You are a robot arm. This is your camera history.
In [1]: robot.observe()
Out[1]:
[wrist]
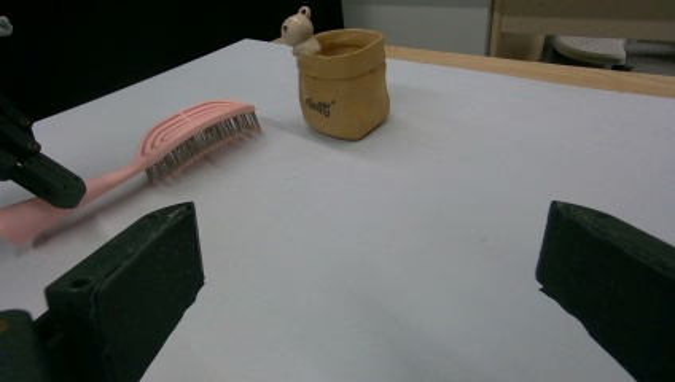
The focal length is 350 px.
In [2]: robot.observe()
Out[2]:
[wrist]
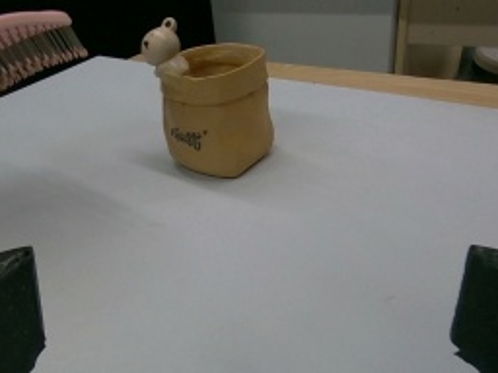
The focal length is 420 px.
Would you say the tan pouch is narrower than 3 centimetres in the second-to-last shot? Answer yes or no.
no
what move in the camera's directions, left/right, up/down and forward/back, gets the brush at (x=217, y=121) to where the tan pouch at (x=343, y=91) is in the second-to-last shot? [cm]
right 11.2 centimetres, up 1.9 centimetres and back 2.9 centimetres
